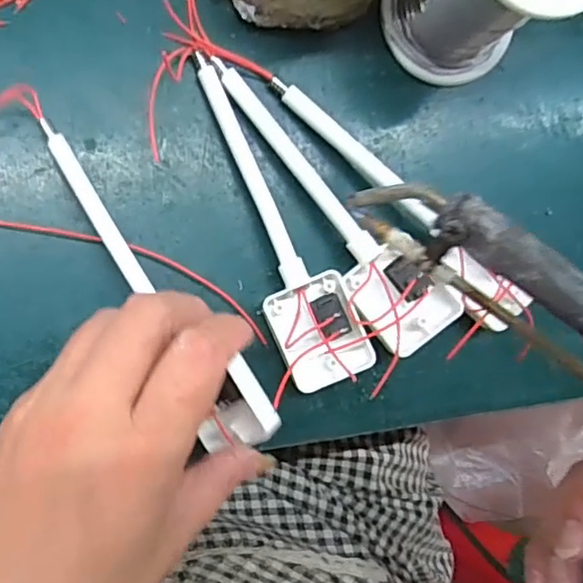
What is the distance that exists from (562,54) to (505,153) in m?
0.057

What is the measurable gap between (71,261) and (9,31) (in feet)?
0.329

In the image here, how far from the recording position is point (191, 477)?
0.212 metres

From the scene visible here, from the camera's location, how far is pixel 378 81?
0.976 feet

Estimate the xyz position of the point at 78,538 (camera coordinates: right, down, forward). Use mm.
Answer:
(-65, 75, 158)

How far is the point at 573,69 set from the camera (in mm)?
332

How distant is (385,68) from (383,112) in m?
0.020

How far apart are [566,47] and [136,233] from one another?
0.230 metres

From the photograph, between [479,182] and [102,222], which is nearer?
[102,222]

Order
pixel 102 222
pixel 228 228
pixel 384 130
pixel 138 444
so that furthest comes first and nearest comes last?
1. pixel 384 130
2. pixel 228 228
3. pixel 102 222
4. pixel 138 444

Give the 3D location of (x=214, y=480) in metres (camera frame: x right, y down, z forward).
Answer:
(-0.031, 0.074, 0.215)

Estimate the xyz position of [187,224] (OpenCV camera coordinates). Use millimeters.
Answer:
(-50, -30, 263)

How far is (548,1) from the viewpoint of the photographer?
245 millimetres

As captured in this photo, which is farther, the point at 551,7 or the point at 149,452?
the point at 551,7

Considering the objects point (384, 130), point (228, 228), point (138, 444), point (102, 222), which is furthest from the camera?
point (384, 130)

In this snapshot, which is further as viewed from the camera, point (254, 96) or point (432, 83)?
point (432, 83)

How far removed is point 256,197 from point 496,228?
123 mm

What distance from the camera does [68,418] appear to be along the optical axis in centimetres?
16.5

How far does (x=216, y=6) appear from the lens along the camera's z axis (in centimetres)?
27.3

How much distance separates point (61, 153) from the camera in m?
0.232

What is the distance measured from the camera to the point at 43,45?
0.246 meters

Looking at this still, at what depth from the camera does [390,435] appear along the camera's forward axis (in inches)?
16.24

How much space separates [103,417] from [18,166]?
0.134m
